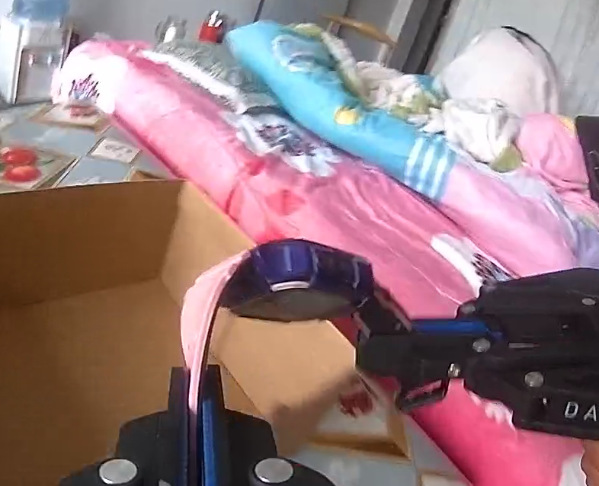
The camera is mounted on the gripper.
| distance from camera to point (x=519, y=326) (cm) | 20.1 |
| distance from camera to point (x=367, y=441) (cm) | 37.8 |
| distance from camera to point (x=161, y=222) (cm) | 39.9 |
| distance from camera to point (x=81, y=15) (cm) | 185.6 |
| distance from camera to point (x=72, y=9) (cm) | 180.9 |
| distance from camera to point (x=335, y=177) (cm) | 75.1 |
